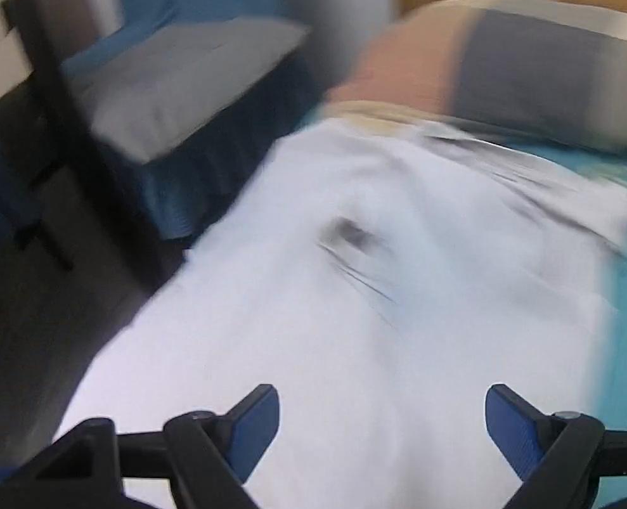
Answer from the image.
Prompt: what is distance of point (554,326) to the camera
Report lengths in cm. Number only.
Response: 28.7

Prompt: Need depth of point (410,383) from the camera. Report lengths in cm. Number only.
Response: 29.0

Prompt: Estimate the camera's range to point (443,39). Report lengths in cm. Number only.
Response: 48.5

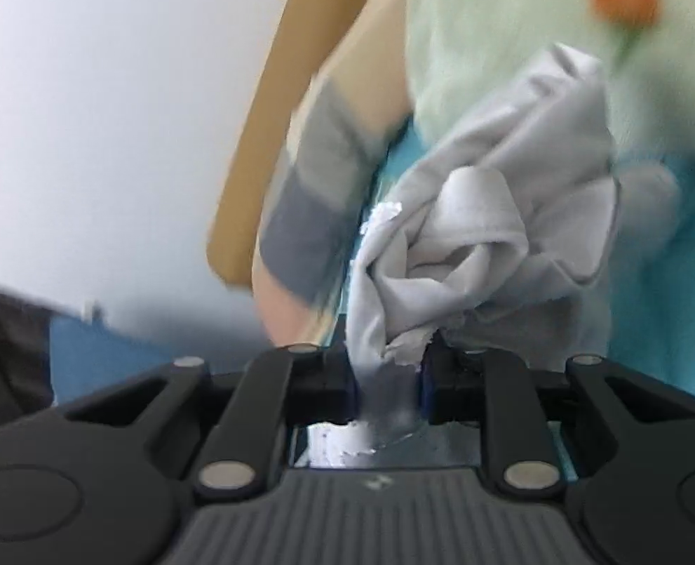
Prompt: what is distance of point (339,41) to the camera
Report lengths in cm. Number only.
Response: 93.1

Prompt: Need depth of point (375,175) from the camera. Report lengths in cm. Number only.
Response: 76.8

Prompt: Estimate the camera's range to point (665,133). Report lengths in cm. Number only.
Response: 25.0

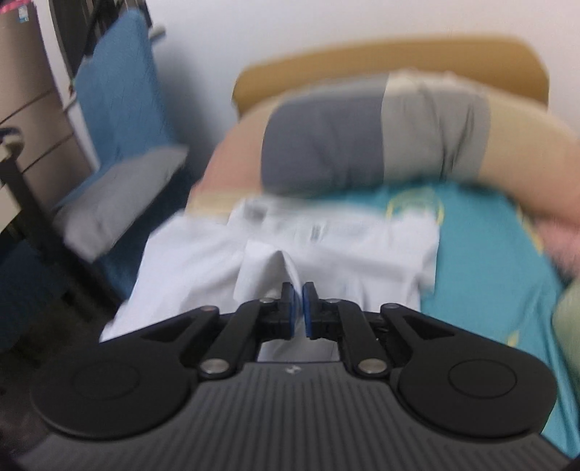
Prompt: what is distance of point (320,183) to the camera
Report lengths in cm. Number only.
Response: 35.1

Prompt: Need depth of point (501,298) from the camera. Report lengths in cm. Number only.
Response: 18.2

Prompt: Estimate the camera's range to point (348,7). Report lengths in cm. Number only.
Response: 53.1

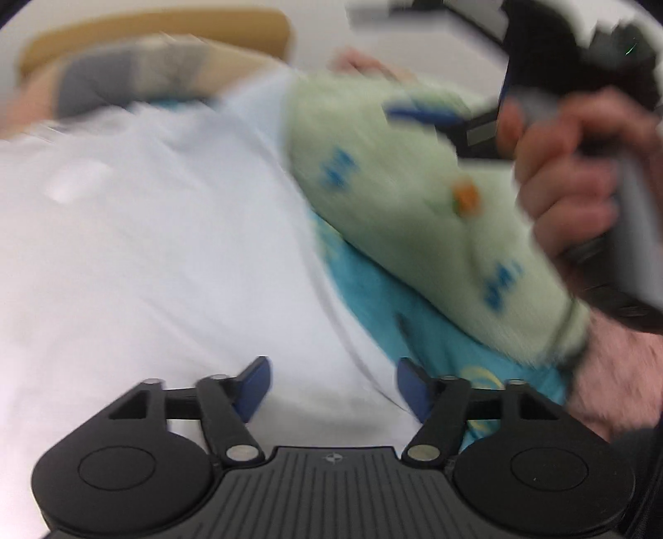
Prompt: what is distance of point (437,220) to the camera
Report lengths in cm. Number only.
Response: 32.8

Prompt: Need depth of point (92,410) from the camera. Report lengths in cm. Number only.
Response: 16.5

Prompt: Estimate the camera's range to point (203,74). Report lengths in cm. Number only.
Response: 44.4

